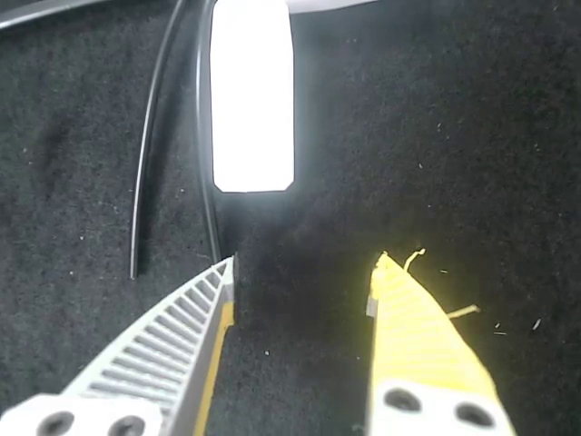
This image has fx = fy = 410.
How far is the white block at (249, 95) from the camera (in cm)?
10.6
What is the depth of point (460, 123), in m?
0.135
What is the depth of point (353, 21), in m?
0.132
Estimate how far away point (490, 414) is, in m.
0.073
